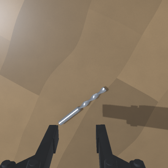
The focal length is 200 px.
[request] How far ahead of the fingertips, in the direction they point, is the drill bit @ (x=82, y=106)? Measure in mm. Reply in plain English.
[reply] Approx. 44mm.
